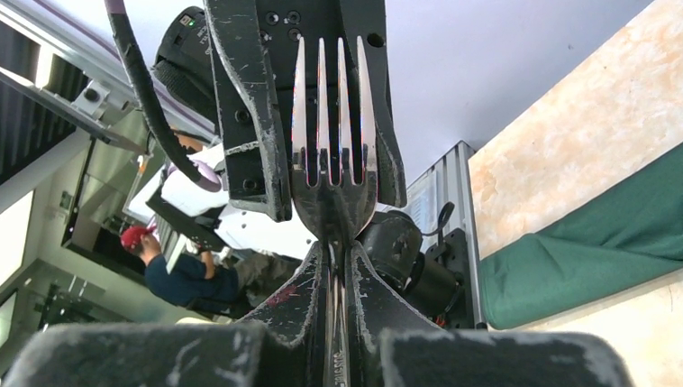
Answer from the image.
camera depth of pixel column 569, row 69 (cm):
57
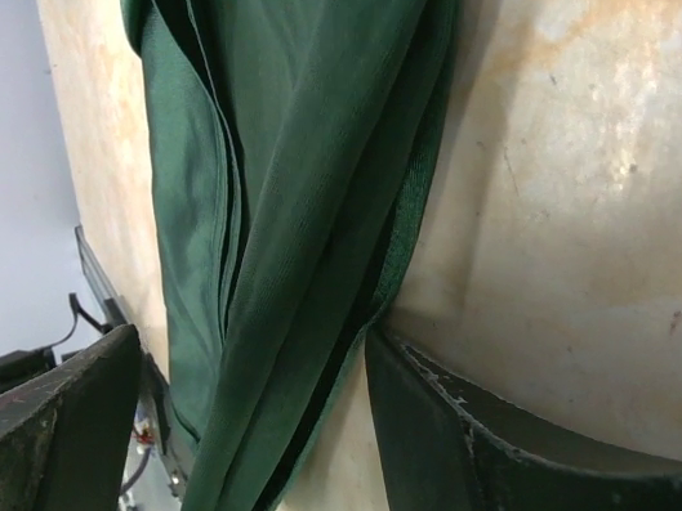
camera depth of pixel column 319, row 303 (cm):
13
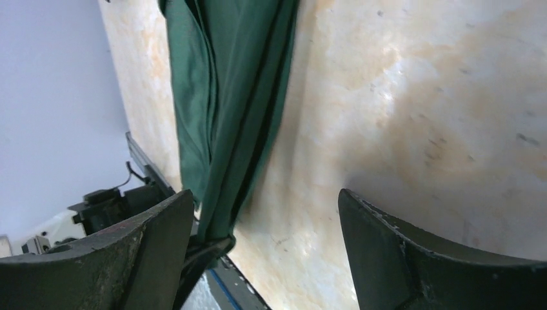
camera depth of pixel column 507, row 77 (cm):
8
